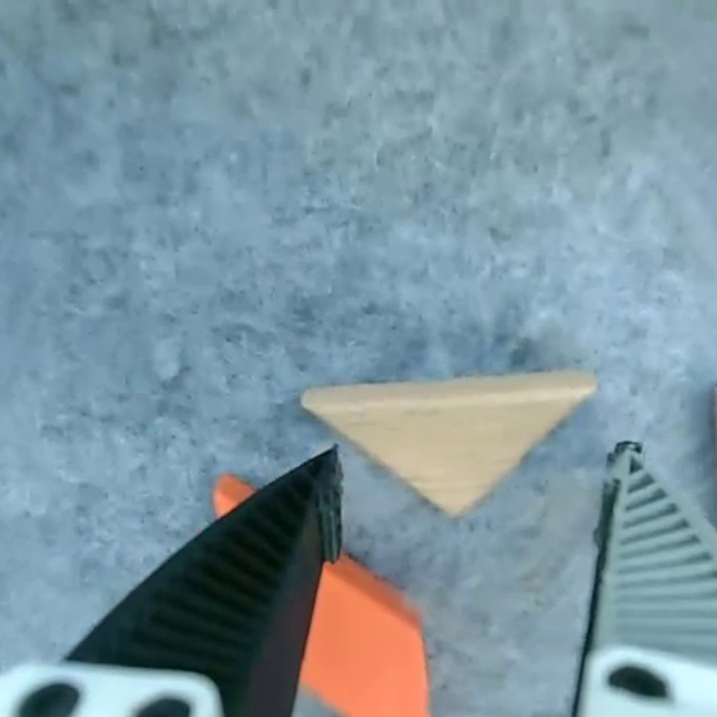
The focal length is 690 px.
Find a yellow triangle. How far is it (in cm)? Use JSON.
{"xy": [453, 436], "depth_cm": 11.6}
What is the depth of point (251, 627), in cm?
8.9
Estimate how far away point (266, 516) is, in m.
0.108
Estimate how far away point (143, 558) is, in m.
0.138
